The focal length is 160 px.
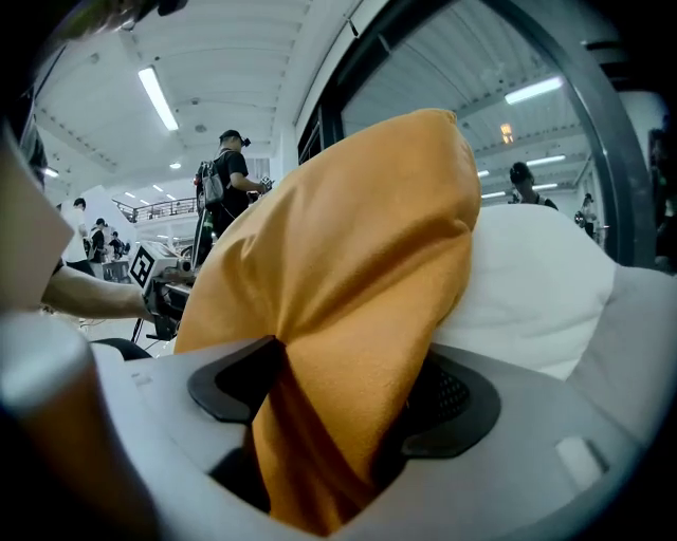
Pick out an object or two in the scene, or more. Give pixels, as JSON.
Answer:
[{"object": "pillow", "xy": [360, 243]}, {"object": "orange cloth", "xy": [339, 422]}]

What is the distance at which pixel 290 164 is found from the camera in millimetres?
2038

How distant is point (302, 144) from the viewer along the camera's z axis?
6.391ft

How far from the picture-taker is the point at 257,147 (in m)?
2.675

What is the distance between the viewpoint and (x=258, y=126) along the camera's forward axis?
7.079 feet

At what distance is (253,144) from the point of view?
261.4 centimetres

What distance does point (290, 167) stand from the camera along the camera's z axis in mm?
2045

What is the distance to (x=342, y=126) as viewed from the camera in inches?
53.19

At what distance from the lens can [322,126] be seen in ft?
4.231
